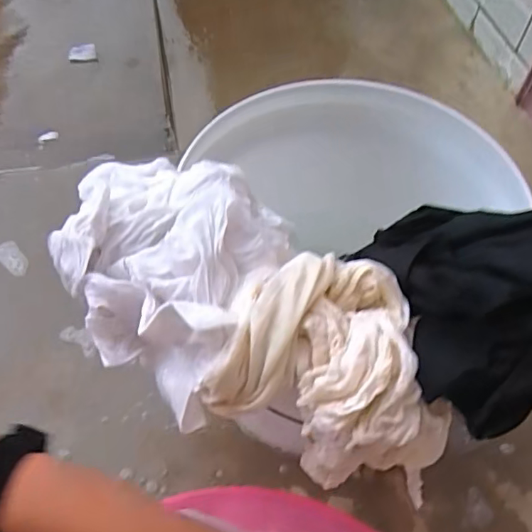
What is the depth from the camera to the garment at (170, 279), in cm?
31.9
